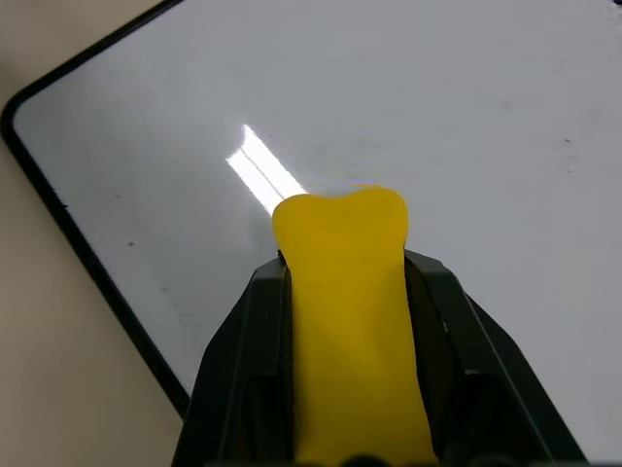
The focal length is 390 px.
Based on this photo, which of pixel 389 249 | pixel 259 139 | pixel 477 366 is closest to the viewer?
pixel 477 366

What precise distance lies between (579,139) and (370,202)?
75 mm

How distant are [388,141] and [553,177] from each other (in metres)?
0.05

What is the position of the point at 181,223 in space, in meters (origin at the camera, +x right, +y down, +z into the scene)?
(-0.037, -0.003, 0.113)

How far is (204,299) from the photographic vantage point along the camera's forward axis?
0.349ft

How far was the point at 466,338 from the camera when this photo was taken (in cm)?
6.4

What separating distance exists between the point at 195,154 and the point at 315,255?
5.7cm

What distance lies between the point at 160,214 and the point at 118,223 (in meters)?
0.01

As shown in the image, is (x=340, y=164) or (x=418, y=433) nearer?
(x=418, y=433)

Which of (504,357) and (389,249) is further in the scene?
(389,249)

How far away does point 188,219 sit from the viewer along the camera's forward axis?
113mm

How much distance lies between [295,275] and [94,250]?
63mm

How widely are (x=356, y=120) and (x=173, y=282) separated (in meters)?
0.07

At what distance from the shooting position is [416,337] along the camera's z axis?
0.08 meters

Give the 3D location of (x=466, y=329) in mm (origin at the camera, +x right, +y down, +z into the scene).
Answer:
(28, 17, 66)

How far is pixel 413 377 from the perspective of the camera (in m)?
0.07

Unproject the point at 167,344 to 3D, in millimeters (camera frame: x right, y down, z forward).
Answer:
(-37, 30, 102)

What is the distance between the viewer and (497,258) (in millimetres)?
107

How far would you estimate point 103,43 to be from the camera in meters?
0.13

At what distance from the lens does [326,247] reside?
87 millimetres

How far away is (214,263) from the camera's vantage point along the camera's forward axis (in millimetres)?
110

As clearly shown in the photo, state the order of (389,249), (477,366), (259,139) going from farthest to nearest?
(259,139) → (389,249) → (477,366)

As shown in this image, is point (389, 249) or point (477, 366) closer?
point (477, 366)
